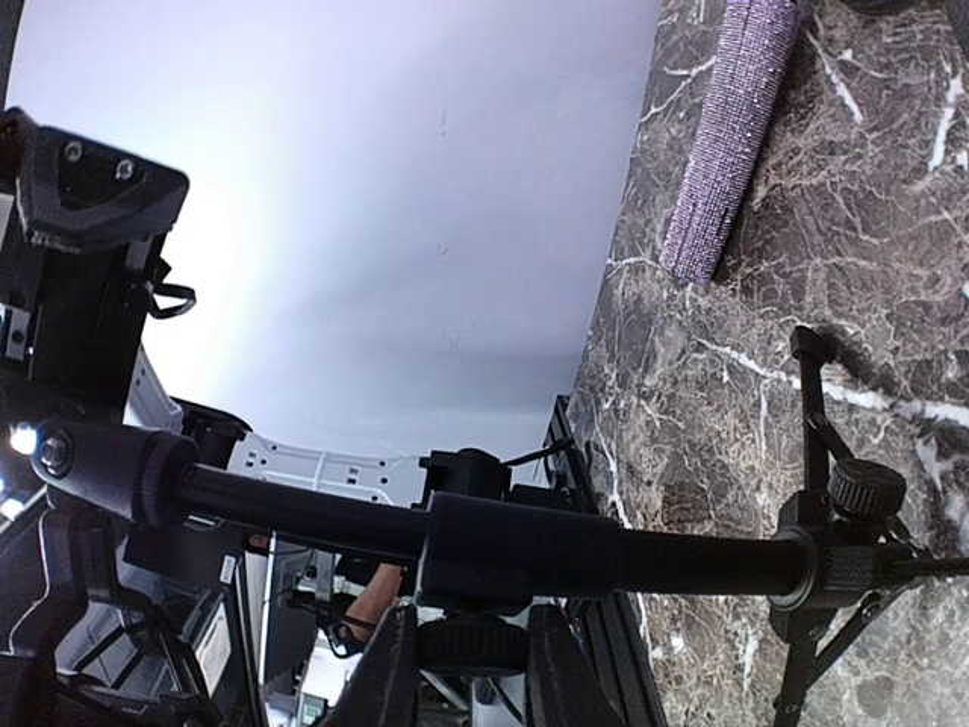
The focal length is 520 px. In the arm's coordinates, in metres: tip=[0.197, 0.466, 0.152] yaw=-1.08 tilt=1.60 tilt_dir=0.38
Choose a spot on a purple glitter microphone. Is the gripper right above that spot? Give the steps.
Purple glitter microphone: at (759, 34)
Where the gripper would land: (825, 638)
Offset right in the picture ≈ 0.205 m (measured parallel to the ground, though from here the point appears left of the landing spot)
Offset up in the picture ≈ 0.181 m
Picture right, in the arm's axes = (cos(yaw), sin(yaw)) = (cos(-1.08), sin(-1.08)) = (0.471, -0.882)
Picture up, in the arm's axes = (-sin(yaw), cos(yaw)) = (0.882, 0.471)
Move = offset right × picture right + offset up × picture up = 0.205 × (0.471, -0.882) + 0.181 × (0.882, 0.471) = (0.256, -0.096) m
Goal = tip + move = (0.197, 0.466) + (0.256, -0.096) = (0.453, 0.370) m
Length of the move = √(0.256² + (-0.096)²) = 0.273 m
Lined up (within 0.02 m)? 0.273 ≥ 0.02, so no
